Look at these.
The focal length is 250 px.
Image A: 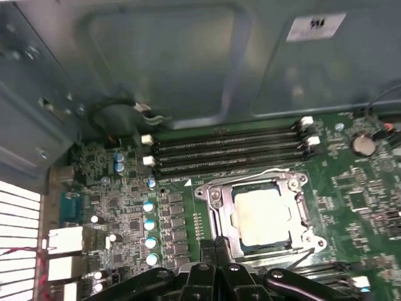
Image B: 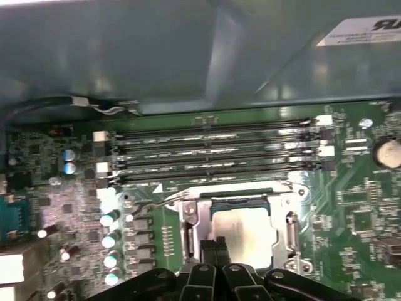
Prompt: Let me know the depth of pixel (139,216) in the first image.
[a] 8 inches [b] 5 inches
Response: a

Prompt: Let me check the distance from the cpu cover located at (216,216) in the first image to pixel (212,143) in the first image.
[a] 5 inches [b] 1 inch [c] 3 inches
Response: c

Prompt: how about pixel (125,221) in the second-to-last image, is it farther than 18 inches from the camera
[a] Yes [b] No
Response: b

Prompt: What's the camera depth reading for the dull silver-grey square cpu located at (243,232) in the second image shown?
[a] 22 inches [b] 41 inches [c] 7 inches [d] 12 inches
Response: c

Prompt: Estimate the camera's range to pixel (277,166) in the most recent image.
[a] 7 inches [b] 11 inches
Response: a

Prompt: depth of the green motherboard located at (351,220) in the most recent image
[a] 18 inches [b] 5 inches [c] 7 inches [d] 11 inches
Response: c

